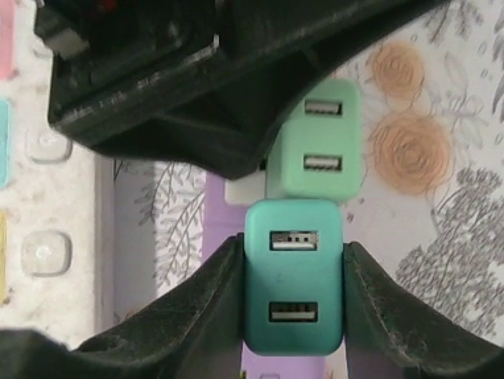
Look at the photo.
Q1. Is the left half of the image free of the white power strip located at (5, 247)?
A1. no

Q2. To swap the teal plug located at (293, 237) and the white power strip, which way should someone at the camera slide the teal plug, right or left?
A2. left

